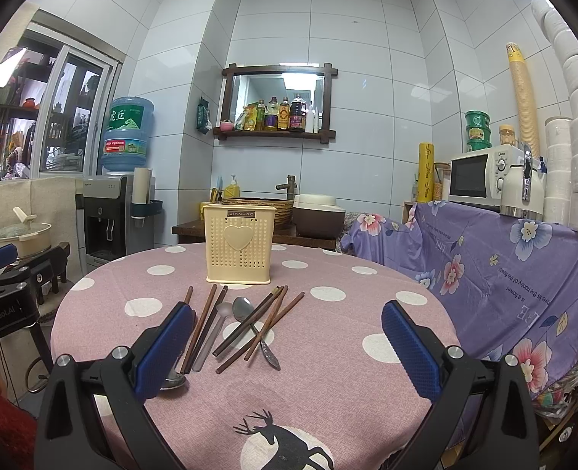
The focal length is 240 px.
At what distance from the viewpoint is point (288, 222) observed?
3.865 ft

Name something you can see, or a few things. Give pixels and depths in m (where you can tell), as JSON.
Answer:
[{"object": "round pink polka-dot table", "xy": [363, 390], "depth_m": 0.191}, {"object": "steel spoon", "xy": [253, 327], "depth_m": 0.298}, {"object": "cream perforated utensil holder", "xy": [240, 244], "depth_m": 0.447}, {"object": "microwave", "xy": [485, 174]}, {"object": "purple floral cloth", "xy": [515, 264]}, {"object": "translucent spoon", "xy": [213, 334], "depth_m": 0.276}]

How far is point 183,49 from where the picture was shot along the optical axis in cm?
94.3

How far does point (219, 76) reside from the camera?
4.194 feet

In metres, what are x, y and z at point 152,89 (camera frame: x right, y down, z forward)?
(-0.795, -0.847, 1.001)

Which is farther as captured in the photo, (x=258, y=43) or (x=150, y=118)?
(x=258, y=43)

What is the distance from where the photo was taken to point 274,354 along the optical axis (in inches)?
9.89

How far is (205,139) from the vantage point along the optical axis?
1.30m

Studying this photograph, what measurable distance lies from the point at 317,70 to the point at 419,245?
122.2 cm

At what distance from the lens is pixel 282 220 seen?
3.691ft

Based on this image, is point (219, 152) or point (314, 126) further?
point (219, 152)

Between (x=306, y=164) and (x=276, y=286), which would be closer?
(x=276, y=286)

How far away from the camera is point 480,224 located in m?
0.61

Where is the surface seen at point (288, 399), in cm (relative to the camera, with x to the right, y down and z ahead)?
(0.0, 15.3, 18.0)

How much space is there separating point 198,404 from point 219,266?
1.027ft

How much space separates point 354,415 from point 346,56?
179.2cm

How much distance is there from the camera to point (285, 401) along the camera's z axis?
6.96 inches

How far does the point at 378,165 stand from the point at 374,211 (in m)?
0.29
